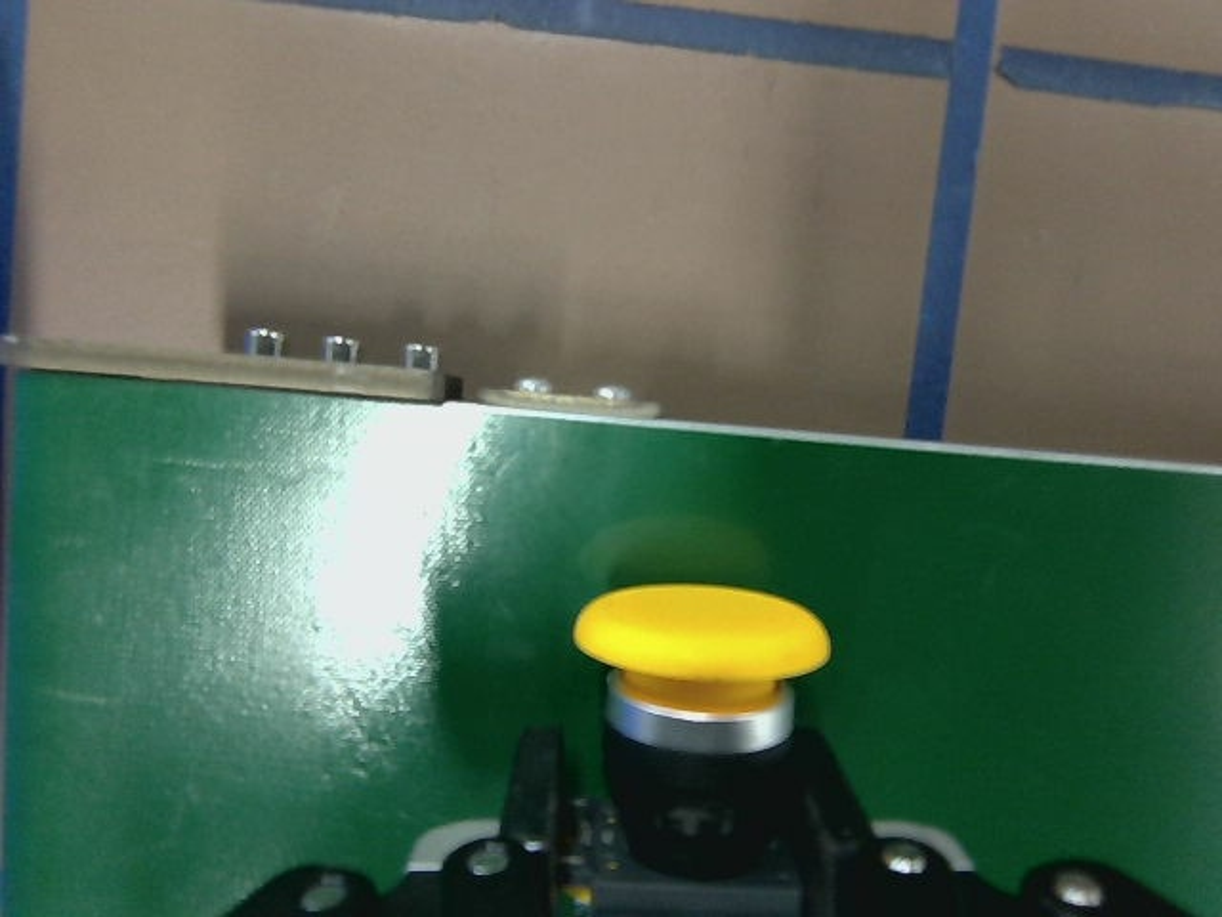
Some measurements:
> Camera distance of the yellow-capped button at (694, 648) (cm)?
13.2 cm.
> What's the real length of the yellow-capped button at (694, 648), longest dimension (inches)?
1.5 in.
